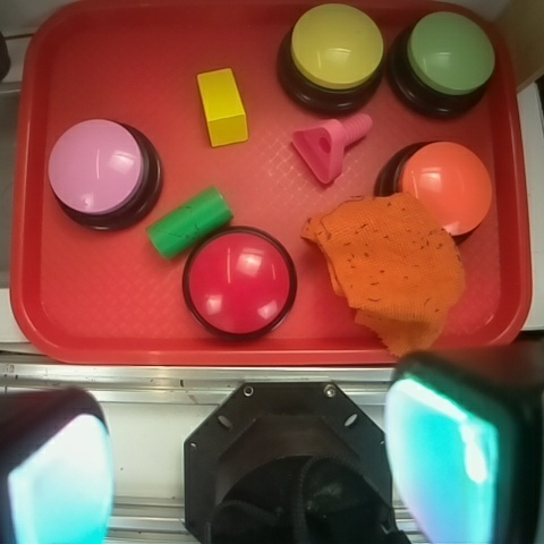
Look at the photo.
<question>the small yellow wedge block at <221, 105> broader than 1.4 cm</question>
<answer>yes</answer>
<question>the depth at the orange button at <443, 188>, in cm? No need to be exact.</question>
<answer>The camera is 27 cm from the orange button at <443, 188>.</answer>
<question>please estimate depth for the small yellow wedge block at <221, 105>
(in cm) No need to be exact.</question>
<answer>29 cm from the camera.</answer>
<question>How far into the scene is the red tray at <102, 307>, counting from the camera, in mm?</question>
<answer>Approximately 303 mm.</answer>
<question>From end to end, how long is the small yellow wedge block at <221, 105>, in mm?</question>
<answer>That's around 59 mm.</answer>
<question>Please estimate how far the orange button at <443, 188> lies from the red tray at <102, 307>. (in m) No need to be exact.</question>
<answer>That's roughly 0.28 m.</answer>
